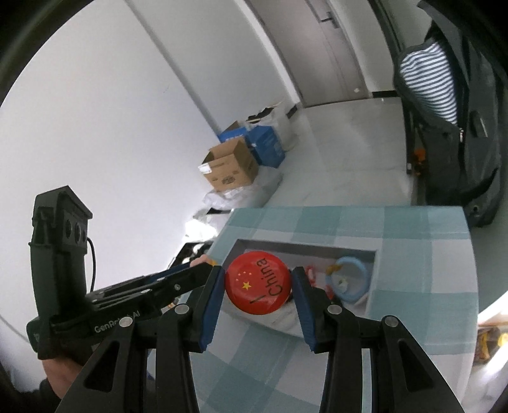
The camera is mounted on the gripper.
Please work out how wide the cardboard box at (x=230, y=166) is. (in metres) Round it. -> 0.30 metres
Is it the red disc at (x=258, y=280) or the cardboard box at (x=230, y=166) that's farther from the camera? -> The cardboard box
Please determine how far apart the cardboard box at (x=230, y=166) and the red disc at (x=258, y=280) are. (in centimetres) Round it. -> 97 centimetres
